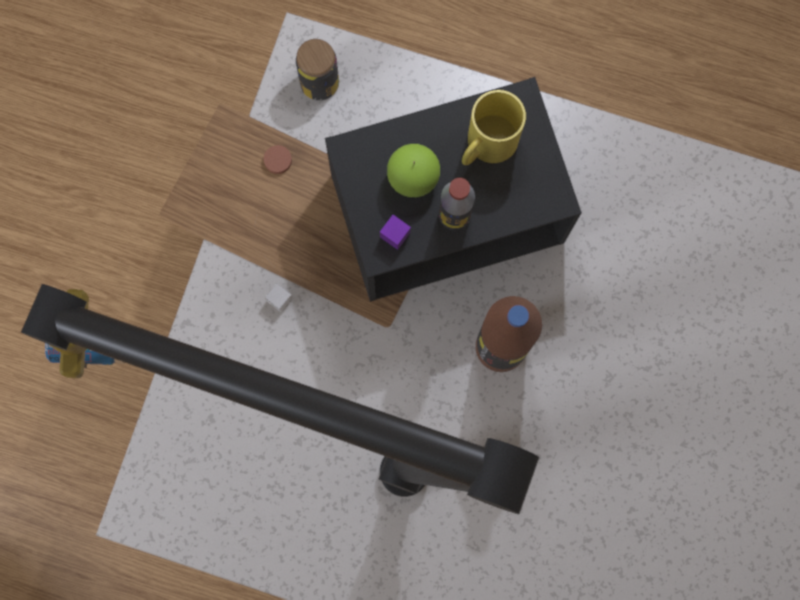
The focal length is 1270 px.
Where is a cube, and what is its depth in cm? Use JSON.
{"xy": [278, 297], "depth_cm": 215.7}
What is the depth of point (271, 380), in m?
1.542
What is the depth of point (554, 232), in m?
2.201
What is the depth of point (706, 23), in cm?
315.9
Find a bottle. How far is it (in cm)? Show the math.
Pixel: (508, 333)
Endpoints: (483, 322), (532, 346)
Apparent size = sqrt((532 - 483)^2 + (346 - 322)^2) = 55 px
Physical size ≈ 8.3 cm
Depth = focal length * physical size / apparent size = 1270 * 8.3 / 55 = 191.7 cm
